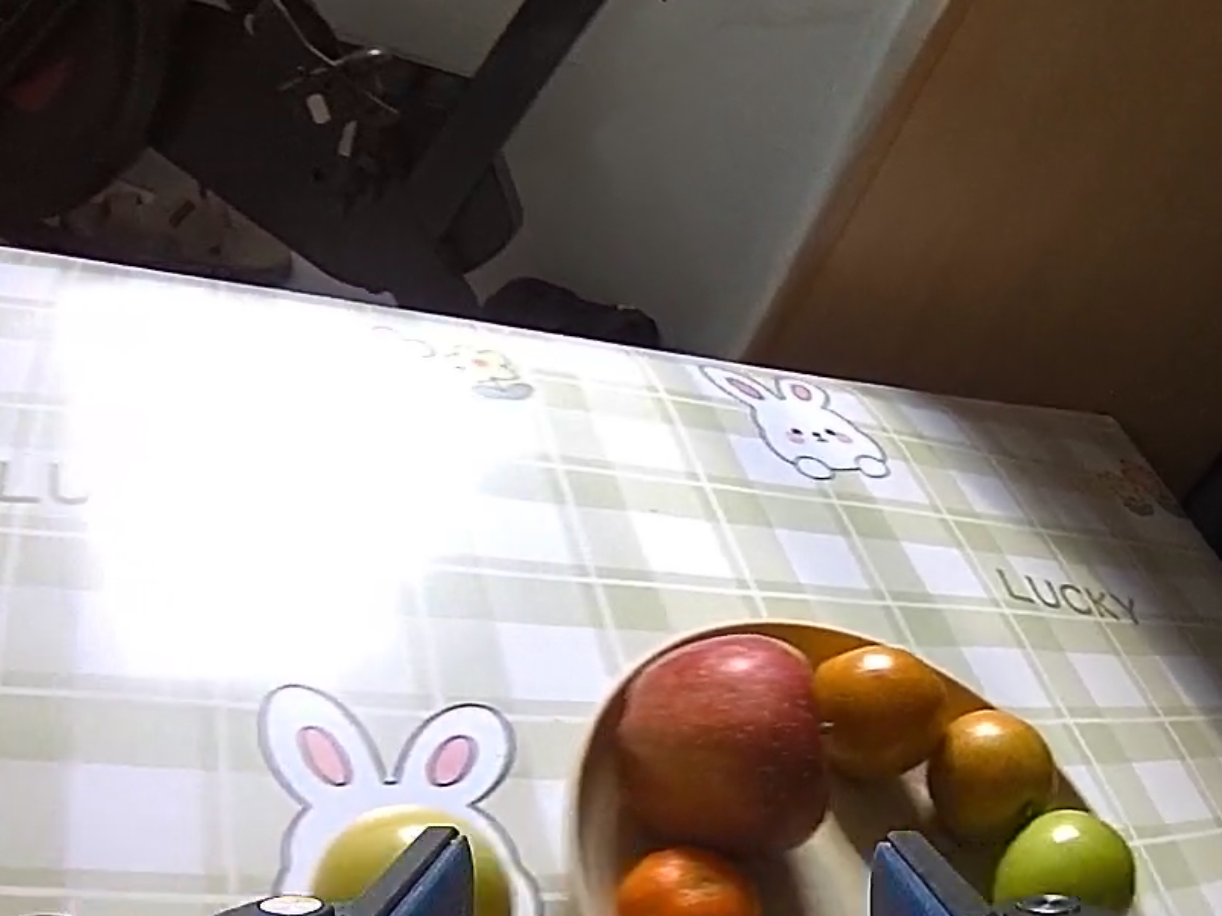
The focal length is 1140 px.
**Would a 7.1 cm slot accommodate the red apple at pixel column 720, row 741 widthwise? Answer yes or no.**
Yes

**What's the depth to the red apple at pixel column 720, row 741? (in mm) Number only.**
293

